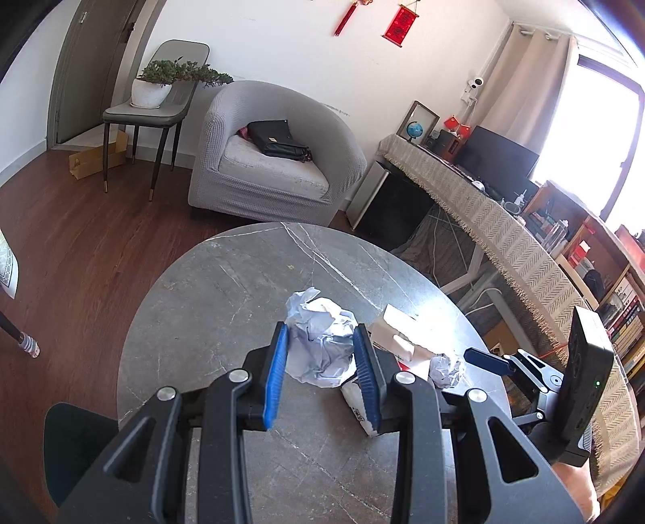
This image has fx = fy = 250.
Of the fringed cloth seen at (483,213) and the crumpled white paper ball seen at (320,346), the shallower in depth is the crumpled white paper ball.
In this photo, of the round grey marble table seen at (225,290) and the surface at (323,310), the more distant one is the round grey marble table seen at (225,290).
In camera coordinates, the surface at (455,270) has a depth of 138.7 cm.
